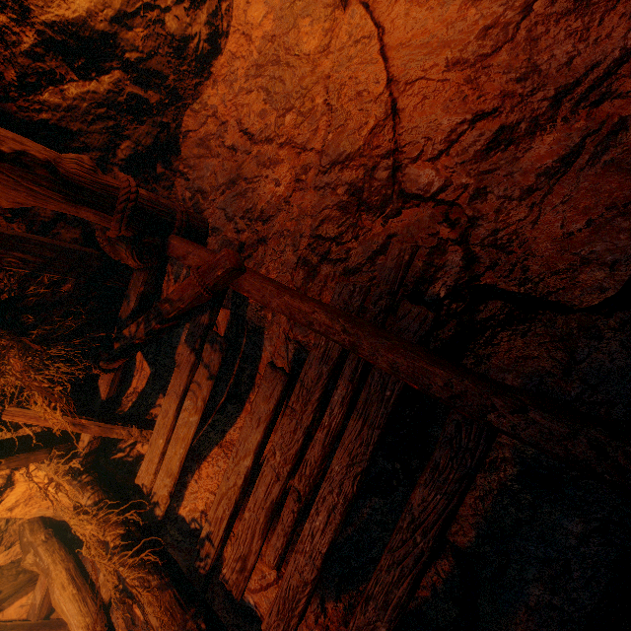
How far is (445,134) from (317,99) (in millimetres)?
1273

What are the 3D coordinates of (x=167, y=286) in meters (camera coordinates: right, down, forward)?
(-1.78, -0.35, 3.79)

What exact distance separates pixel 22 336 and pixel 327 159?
3064 mm

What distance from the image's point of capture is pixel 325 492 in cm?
221

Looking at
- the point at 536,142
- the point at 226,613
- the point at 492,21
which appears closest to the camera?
the point at 536,142

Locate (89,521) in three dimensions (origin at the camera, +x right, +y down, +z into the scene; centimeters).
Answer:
(-205, 187, 286)

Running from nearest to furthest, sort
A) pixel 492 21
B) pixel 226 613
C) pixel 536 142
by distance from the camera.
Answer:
pixel 536 142 → pixel 492 21 → pixel 226 613

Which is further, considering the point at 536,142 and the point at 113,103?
the point at 113,103

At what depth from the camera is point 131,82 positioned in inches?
114

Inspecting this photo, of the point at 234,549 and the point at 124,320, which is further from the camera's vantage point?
the point at 124,320

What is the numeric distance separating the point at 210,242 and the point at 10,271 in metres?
1.71

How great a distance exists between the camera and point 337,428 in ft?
7.28

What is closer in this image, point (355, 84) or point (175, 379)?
point (355, 84)

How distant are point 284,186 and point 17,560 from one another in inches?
201

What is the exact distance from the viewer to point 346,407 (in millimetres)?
2199

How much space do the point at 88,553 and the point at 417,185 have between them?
4075 millimetres

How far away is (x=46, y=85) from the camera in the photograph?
240 cm

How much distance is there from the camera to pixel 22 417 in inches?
113

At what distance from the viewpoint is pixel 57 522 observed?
12.6ft

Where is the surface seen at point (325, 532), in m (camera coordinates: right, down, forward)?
(0.07, 1.50, 2.18)

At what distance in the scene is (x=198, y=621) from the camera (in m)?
2.38

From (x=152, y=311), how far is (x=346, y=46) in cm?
291

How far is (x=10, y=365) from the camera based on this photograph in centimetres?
253
